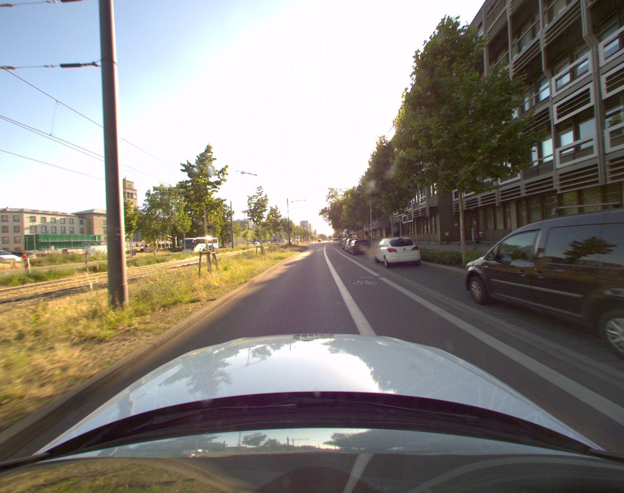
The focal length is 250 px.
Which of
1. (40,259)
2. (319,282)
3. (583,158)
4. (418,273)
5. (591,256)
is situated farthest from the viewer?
(40,259)

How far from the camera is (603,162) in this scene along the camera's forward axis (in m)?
11.9

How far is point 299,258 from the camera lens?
22.9m

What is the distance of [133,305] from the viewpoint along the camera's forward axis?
6028 millimetres

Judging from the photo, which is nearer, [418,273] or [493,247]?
[493,247]

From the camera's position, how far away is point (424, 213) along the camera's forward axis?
103 ft

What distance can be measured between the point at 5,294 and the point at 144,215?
77.7m

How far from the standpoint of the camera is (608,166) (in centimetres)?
1268

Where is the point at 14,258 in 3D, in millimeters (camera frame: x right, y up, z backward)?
(-32086, -1281, -27140)

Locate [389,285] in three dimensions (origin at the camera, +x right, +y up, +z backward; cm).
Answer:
(257, -128, -857)

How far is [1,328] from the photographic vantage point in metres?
4.40

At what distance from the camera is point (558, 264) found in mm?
3769

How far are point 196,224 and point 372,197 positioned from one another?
60.4m

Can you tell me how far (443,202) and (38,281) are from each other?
31.5m

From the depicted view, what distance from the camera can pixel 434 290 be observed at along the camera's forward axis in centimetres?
729

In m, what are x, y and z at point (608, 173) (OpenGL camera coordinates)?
(14.86, 3.65, -12.74)

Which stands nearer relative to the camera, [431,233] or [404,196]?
[404,196]

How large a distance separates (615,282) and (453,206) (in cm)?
2641

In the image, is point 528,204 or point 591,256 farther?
point 528,204

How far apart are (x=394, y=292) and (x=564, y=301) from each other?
3900 millimetres

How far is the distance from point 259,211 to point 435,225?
64.1 feet

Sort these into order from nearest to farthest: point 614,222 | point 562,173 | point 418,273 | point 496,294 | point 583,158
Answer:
point 614,222
point 496,294
point 418,273
point 583,158
point 562,173

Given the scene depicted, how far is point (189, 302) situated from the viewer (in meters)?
6.32
